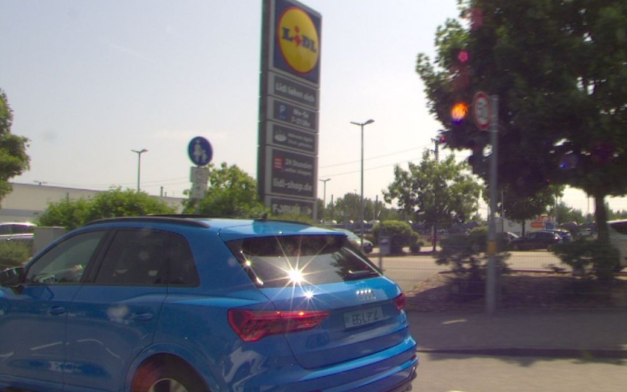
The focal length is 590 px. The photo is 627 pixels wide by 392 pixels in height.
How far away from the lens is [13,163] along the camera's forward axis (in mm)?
20106

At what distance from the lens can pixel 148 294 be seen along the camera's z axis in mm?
4001

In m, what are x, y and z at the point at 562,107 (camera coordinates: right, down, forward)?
(4.31, -1.49, 9.83)

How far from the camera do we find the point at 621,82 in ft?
31.0

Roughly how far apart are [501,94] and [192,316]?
28.1 ft

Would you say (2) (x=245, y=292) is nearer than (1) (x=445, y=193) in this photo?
Yes

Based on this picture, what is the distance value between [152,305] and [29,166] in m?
18.4

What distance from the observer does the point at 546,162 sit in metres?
11.1

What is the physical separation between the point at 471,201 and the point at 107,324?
32.2 m

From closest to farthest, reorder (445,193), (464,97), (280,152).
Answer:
(464,97)
(280,152)
(445,193)

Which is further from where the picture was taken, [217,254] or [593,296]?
[593,296]

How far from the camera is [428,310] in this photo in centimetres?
365

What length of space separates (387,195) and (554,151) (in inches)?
998

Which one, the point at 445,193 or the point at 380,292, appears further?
the point at 445,193

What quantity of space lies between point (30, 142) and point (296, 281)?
70.2 ft

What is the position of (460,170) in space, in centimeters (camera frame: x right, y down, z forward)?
(913, -152, 3597)

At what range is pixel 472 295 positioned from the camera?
35.4 feet

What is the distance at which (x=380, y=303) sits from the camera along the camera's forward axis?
3.35m

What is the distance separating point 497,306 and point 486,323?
4.63ft

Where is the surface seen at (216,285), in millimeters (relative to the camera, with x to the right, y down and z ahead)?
(-572, 526, 3734)

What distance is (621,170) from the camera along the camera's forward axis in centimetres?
1024

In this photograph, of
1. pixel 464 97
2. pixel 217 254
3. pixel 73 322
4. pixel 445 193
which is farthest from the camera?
pixel 445 193

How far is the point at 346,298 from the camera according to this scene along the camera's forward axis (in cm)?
329
